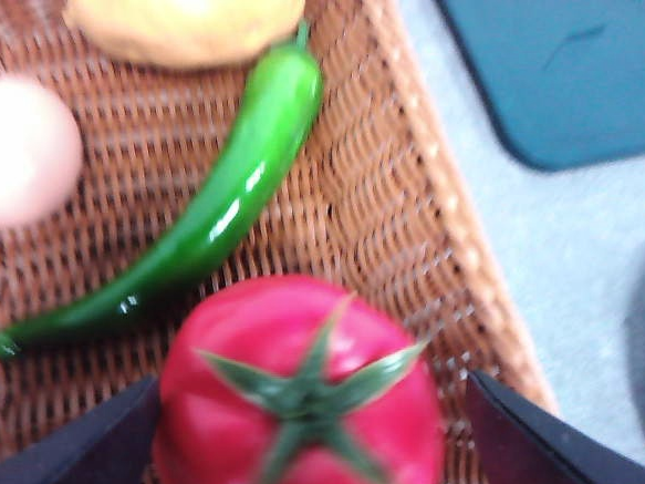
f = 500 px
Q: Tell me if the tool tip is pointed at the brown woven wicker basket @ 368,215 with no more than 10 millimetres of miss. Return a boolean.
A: false
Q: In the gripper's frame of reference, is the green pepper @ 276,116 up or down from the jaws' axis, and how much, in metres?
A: 0.057 metres up
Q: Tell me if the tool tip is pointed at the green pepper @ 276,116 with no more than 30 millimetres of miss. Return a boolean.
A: false
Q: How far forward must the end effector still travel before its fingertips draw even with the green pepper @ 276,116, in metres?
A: 0.102 metres
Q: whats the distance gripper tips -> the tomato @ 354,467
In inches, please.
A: 0.8 inches
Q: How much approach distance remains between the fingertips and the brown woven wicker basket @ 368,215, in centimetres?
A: 9.0 centimetres
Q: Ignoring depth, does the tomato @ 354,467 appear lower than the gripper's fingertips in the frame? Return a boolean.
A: true
